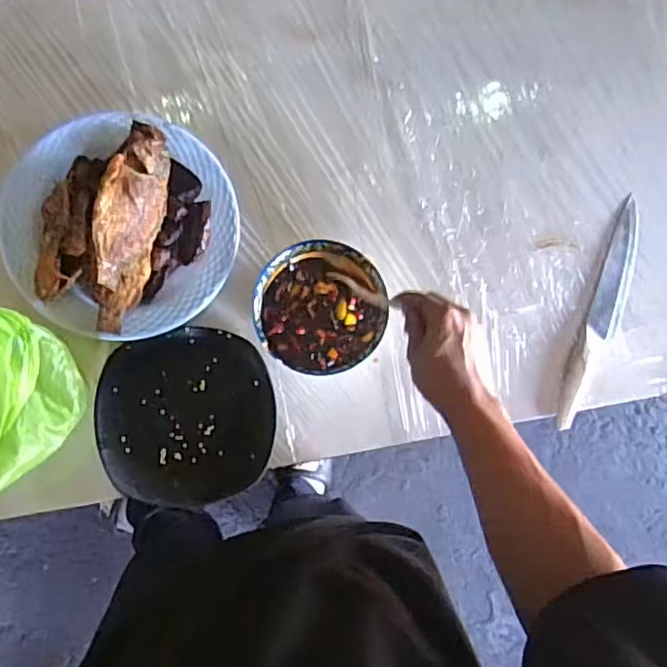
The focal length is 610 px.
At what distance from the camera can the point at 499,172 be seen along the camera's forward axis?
0.761 meters

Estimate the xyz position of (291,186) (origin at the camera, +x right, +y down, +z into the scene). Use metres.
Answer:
(-0.051, -0.177, 0.738)

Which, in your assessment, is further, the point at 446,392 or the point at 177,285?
the point at 177,285

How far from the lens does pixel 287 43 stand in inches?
29.19

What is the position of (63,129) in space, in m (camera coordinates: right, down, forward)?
(-0.297, -0.224, 0.673)

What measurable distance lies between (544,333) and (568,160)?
224 mm

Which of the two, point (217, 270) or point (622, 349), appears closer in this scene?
point (217, 270)

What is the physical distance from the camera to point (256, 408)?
27.85 inches

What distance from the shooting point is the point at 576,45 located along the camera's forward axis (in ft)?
2.554

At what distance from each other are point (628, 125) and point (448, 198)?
0.262 metres

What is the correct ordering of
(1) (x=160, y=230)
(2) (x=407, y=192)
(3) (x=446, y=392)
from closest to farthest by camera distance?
(3) (x=446, y=392) → (1) (x=160, y=230) → (2) (x=407, y=192)

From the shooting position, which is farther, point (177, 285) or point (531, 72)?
point (531, 72)

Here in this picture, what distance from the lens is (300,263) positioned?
27.13 inches

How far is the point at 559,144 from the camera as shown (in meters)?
0.774

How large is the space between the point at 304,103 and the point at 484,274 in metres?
0.302

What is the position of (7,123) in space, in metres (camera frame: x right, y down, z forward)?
(-0.374, -0.241, 0.702)

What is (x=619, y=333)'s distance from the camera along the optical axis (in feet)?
2.486

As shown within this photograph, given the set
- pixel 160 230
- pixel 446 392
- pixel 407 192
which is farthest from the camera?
pixel 407 192

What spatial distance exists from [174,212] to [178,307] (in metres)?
0.105

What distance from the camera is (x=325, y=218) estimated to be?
0.740m

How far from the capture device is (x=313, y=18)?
0.748 m

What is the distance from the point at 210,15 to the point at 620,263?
1.929 feet

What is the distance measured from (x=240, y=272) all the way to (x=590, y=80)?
1.680 ft
